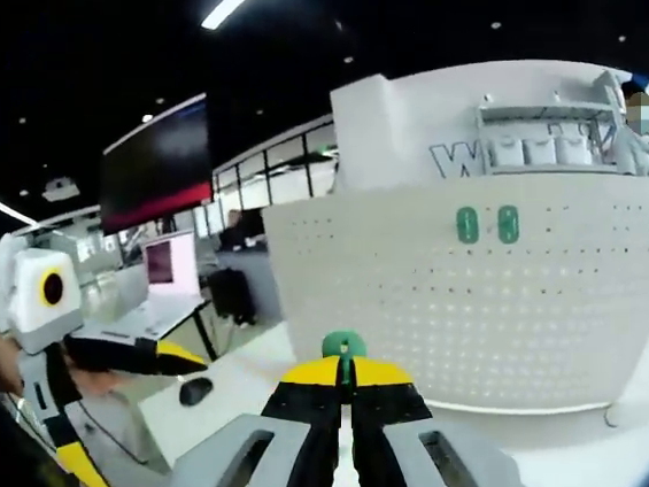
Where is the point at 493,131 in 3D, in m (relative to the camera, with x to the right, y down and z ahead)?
(1.693, -1.161, 1.850)

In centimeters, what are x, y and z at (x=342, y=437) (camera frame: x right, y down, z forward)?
(2.2, 31.5, 30.3)

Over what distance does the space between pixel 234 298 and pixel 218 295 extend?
202 millimetres

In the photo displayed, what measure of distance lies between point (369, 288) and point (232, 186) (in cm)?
576.3

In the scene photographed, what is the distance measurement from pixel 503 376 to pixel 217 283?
9.237 ft

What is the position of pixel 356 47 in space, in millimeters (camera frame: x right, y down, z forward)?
(275, -1997, 1871)

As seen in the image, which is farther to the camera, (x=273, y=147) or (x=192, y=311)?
(x=273, y=147)

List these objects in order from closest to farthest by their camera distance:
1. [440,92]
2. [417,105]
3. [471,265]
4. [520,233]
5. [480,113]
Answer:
[520,233] → [471,265] → [480,113] → [440,92] → [417,105]

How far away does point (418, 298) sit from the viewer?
310 millimetres

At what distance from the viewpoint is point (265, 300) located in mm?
2564

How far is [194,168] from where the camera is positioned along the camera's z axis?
603 mm

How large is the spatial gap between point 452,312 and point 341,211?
8.41 inches

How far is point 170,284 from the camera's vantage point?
768mm

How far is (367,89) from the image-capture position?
242.4cm

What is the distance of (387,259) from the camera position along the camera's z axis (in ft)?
1.075

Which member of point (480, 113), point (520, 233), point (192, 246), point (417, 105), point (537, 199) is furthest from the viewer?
point (417, 105)

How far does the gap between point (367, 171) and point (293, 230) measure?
2.435 metres

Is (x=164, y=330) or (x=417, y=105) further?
(x=417, y=105)

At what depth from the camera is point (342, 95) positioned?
261.6 cm

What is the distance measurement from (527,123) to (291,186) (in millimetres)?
3842

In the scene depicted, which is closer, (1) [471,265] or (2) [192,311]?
(1) [471,265]

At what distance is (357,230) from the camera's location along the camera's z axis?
347 millimetres

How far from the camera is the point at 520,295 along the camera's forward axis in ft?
0.723
